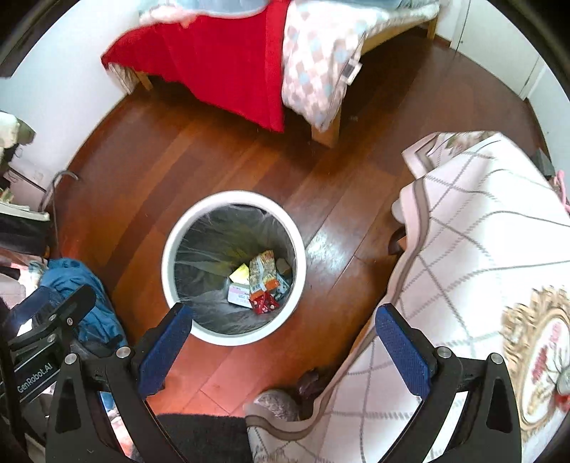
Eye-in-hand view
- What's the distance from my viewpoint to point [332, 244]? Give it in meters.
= 0.595
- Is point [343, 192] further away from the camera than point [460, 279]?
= yes
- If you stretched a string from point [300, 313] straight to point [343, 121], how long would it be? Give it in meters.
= 0.682
